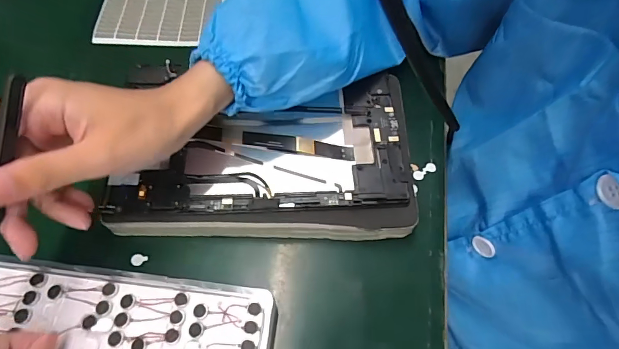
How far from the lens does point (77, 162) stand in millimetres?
223

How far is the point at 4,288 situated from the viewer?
10.82 inches

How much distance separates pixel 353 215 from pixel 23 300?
0.240 m

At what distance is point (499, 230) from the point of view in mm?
306

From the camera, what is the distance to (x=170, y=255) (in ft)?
1.041

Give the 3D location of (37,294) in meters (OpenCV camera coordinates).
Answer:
(-0.188, 0.083, 0.274)

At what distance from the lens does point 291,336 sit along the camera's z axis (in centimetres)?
28.7

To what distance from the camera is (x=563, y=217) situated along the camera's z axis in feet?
0.815

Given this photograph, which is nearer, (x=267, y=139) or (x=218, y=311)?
(x=218, y=311)

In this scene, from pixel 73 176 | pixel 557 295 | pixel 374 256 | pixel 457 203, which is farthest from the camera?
pixel 457 203

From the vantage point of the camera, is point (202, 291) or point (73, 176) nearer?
point (73, 176)

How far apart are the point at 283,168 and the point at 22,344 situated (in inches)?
8.12

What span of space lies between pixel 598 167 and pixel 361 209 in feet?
0.508

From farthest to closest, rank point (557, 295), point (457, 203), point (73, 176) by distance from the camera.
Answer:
point (457, 203) → point (557, 295) → point (73, 176)

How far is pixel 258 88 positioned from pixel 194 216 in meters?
0.110

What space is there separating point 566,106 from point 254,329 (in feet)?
0.826

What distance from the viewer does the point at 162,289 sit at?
280 mm

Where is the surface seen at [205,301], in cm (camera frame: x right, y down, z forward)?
(-7.2, 8.8, 27.6)

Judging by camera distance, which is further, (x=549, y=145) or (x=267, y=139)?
(x=267, y=139)

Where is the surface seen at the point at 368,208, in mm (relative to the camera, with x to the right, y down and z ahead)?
(46, 27, 313)

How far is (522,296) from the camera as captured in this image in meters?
0.295

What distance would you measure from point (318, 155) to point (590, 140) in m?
0.186

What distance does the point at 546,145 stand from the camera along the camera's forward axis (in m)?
0.272
